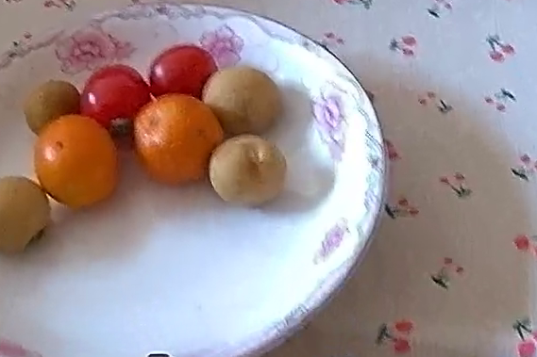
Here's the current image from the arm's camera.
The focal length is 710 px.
### Reading the image from its left edge, does the red tomato at (180,68) come later than the orange at (75,149)?
yes

### Using pixel coordinates with the origin at the top-left corner, does the red tomato at (180,68) have a larger x value than the orange at (75,149)?
yes

### With a dark bar growing down from the image's top, would the orange at (75,149) stay uncovered longer than the red tomato at (180,68)?
yes

### Which of the orange at (75,149) or the red tomato at (180,68) sits with a smaller gap to the image's upper border?
the red tomato

